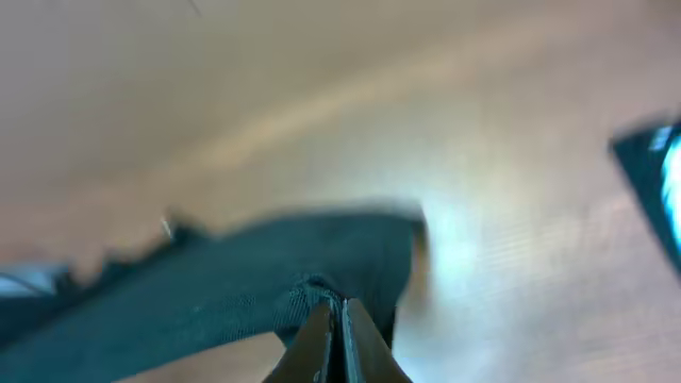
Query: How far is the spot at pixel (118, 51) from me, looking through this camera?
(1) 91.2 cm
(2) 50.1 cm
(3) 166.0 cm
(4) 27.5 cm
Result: (2) 50.1 cm
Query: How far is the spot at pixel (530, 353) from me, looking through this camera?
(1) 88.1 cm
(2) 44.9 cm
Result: (2) 44.9 cm
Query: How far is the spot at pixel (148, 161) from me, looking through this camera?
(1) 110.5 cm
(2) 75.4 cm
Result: (2) 75.4 cm
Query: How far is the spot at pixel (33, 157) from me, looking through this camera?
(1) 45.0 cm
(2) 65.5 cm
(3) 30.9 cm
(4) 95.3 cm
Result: (2) 65.5 cm
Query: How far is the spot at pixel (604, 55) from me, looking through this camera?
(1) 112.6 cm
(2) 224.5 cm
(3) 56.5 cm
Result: (3) 56.5 cm
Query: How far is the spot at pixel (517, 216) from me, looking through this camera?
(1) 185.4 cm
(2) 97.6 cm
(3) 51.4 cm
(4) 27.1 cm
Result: (3) 51.4 cm
